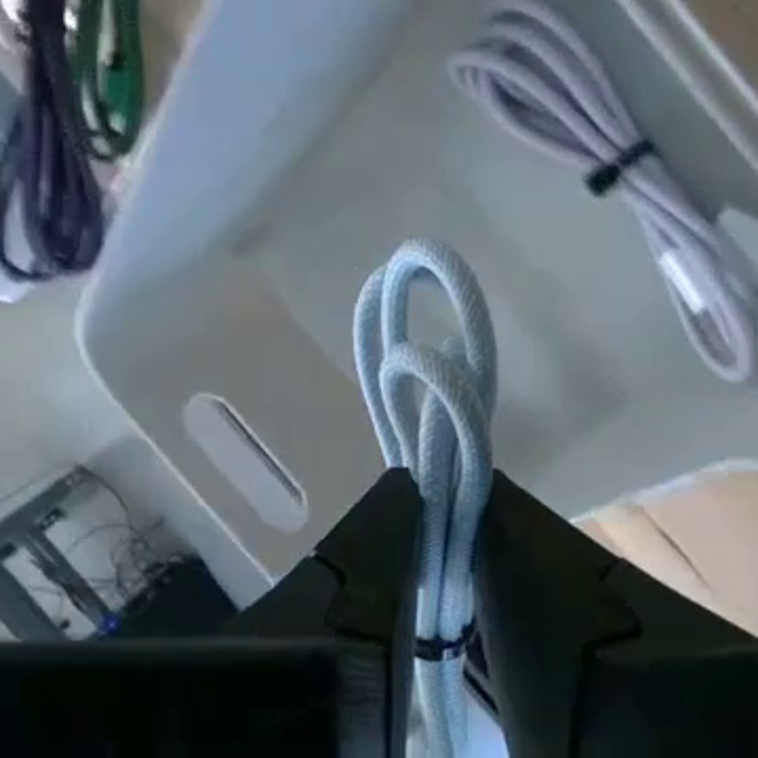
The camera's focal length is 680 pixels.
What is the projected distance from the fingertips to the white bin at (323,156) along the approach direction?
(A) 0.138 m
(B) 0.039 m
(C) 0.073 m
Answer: (A)
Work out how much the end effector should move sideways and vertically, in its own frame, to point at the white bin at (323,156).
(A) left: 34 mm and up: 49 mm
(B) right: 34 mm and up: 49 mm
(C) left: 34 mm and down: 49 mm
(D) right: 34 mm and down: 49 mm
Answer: (A)
